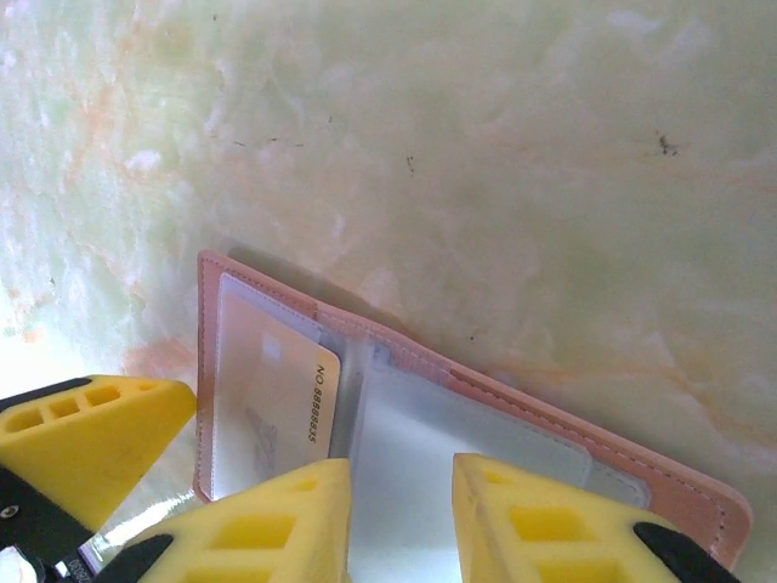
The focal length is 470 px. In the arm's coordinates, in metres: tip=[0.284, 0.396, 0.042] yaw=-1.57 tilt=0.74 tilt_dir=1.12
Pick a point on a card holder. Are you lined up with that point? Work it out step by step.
Card holder: at (410, 407)
Going straight down, the gripper lands at: (460, 437)
Gap right in the image ~ -0.014 m
Gap up in the image ~ 0.005 m
Image right, in the arm's axes = (cos(yaw), sin(yaw)) = (cos(-1.57), sin(-1.57)) = (0.001, -1.000)
Image up, in the arm's axes = (-sin(yaw), cos(yaw)) = (1.000, 0.001)
Move = gap right * image right + gap up * image up = -0.014 * (0.001, -1.000) + 0.005 * (1.000, 0.001) = (0.005, 0.014) m
New position = tip + move = (0.284, 0.396) + (0.005, 0.014) = (0.289, 0.410) m
Distance to move = sqrt(0.005**2 + 0.014**2) = 0.015 m
Lined up (within 0.02 m)? 0.015 < 0.02, so yes
